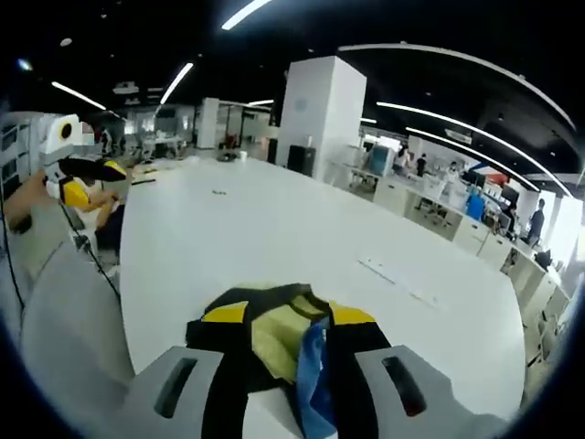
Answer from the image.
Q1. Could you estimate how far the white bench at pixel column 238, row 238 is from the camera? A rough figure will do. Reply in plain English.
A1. Close to 0.5 metres.

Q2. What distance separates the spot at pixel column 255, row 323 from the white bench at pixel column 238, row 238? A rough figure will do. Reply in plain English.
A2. Best guess: 0.3 metres.

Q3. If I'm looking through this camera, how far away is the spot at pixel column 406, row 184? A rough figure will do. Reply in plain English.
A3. About 2.1 metres.

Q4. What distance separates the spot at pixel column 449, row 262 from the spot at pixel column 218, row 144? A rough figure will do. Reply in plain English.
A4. 8.5 metres or so.

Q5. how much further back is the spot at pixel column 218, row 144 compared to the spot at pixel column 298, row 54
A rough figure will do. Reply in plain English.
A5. 5.0 metres, approximately.

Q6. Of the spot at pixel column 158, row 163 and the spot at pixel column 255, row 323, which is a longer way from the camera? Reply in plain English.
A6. The spot at pixel column 158, row 163 is farther.

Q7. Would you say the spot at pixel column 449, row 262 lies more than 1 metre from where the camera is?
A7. No

